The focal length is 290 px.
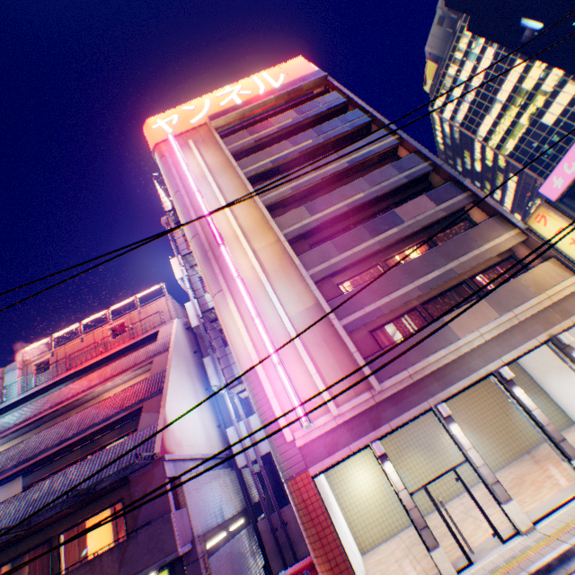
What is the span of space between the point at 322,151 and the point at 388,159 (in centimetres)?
471

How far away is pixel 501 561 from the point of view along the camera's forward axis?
27.7 feet

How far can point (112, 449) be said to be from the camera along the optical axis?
12.1 metres

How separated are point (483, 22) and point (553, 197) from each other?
145 feet

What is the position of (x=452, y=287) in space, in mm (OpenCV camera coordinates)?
(8463, -23, 14758)

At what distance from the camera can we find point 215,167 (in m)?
20.4

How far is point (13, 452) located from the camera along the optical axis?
1456 cm

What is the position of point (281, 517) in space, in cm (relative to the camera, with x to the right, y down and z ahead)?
(-28, 1103, 1377)

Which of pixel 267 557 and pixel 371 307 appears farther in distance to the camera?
pixel 267 557

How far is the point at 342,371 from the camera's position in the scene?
12219 mm

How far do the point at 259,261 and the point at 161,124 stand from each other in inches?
673

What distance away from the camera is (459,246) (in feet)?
46.4

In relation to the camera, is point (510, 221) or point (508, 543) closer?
point (508, 543)

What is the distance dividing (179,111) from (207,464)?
26545 mm

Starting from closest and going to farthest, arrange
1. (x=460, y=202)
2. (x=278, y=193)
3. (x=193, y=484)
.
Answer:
(x=193, y=484) → (x=460, y=202) → (x=278, y=193)

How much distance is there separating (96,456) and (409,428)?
16266mm

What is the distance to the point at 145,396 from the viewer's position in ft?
47.1

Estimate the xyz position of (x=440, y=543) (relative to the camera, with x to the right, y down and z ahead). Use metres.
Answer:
(6.09, 10.16, 11.43)

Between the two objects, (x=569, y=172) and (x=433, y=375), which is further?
(x=569, y=172)

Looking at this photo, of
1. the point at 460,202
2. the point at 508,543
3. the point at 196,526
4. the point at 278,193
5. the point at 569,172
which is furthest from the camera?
the point at 569,172

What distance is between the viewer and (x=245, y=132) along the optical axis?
70.9 ft

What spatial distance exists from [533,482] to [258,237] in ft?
55.4

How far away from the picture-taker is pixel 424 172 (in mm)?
16906
